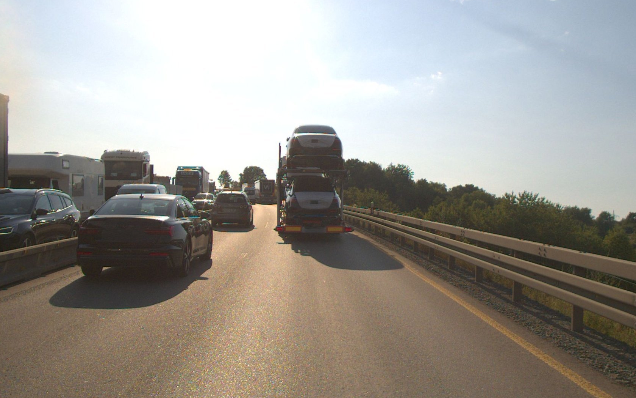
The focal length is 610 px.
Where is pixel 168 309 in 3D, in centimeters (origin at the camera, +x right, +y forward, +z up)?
(-195, 804, -137)

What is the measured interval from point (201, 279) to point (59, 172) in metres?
13.3

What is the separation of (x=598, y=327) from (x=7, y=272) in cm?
876

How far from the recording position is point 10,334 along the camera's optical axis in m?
6.44

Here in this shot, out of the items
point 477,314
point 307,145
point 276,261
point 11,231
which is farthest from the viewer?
point 307,145

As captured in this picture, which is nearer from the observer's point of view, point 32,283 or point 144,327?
point 144,327

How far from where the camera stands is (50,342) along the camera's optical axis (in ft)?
20.2

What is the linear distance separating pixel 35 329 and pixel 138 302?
6.30ft

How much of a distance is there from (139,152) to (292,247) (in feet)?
64.4

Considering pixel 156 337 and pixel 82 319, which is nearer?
pixel 156 337

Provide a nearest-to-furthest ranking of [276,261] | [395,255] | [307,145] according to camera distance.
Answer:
[276,261] < [395,255] < [307,145]

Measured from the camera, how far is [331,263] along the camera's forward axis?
13555mm

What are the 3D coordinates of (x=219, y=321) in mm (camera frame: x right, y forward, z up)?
(-1157, 7245, -1378)

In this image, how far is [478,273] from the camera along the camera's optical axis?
11.3 metres

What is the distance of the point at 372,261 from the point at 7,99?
37.6 feet

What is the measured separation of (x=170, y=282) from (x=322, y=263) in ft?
13.8

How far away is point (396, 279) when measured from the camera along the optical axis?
11.2m

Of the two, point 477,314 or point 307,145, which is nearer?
point 477,314

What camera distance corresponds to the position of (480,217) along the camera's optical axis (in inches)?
3129

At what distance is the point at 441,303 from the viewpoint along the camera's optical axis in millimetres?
8677

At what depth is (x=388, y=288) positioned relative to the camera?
33.1 feet

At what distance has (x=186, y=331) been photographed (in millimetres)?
6726

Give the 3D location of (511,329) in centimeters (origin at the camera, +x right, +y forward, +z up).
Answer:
(223, 705, -143)
